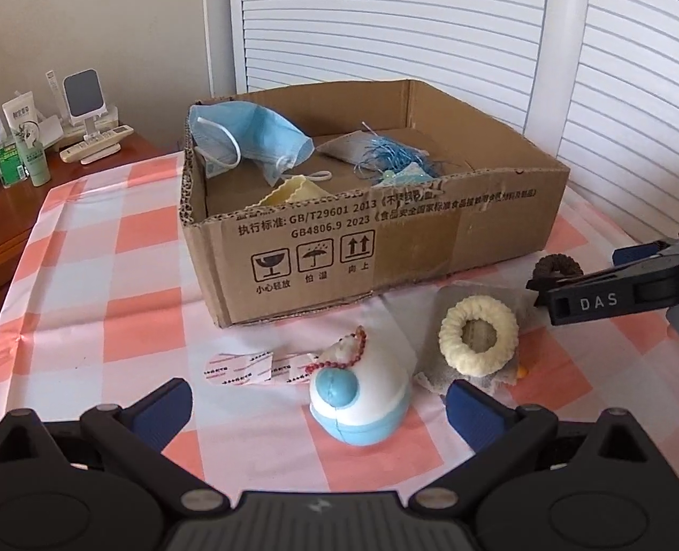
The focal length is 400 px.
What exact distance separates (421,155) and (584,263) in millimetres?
180

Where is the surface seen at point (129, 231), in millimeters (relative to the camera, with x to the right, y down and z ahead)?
(-182, -40, 313)

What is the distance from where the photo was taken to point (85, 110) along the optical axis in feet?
1.76

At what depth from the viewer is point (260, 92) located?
379 mm

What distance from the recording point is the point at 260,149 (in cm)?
34.3

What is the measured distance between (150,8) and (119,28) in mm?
87

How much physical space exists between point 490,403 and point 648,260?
15.7 cm

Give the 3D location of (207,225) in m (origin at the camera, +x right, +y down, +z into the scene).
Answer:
(-0.062, -0.024, 0.182)

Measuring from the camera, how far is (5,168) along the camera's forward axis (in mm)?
488

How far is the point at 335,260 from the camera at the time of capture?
0.23 m

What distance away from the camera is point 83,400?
18.9cm

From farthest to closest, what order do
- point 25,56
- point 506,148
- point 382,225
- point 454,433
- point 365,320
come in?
point 25,56
point 506,148
point 365,320
point 382,225
point 454,433

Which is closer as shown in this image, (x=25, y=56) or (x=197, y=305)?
(x=197, y=305)

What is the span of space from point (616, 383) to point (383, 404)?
16.6 cm

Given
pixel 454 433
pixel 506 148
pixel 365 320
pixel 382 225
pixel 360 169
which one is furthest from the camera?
pixel 360 169

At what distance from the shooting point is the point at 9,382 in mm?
183

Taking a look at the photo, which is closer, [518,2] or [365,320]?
[365,320]

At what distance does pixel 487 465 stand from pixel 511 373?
0.443 ft

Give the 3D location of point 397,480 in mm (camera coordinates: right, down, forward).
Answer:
(28, 96, 168)

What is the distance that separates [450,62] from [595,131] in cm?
24.5

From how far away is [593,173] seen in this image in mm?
411

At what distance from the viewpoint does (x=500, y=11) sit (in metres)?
0.42

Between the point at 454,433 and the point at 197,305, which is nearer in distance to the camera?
the point at 454,433
